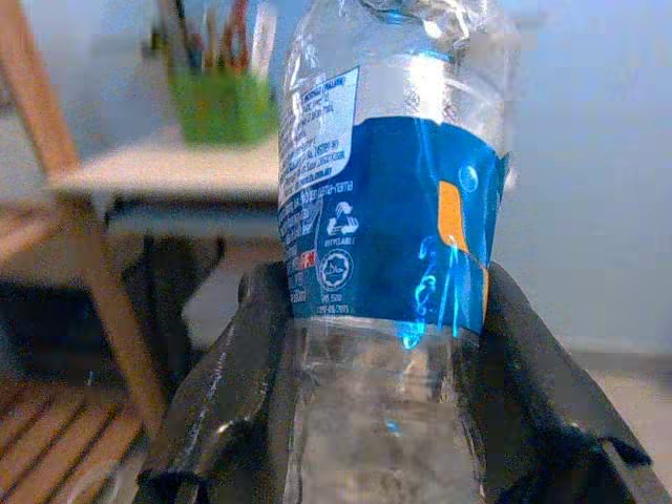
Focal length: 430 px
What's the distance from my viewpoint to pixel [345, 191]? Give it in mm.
72
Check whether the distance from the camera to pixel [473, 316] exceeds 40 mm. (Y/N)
Y
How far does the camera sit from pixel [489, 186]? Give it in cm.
7.6
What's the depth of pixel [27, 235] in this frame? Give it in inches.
25.7
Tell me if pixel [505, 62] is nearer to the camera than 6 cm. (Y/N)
N
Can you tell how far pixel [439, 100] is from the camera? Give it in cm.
7.3
